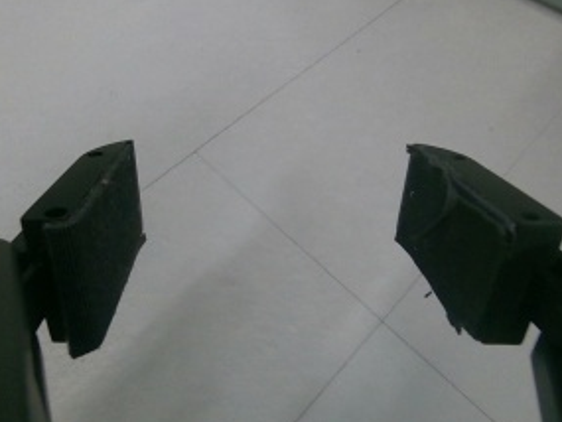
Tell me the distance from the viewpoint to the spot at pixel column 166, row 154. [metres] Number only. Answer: 0.165
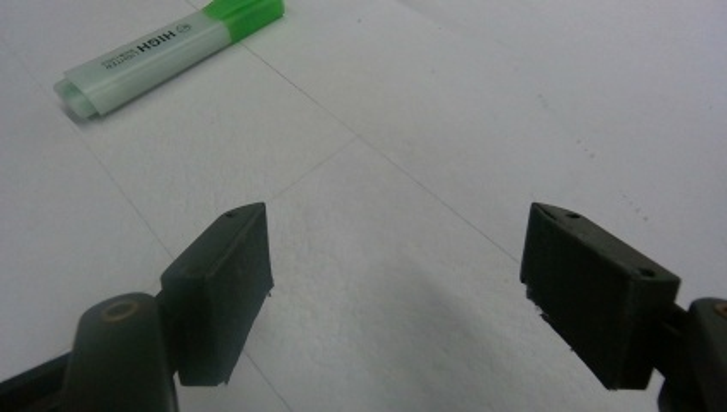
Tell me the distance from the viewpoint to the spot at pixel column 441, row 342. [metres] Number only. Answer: 0.128
